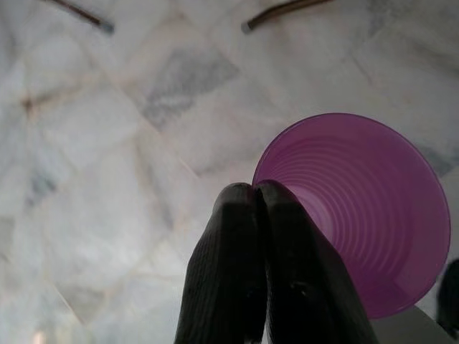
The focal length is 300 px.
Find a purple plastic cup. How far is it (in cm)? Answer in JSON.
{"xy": [366, 185], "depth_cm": 17.0}
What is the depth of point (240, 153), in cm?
67.0
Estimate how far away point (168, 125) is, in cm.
72.7
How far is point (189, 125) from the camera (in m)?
0.711
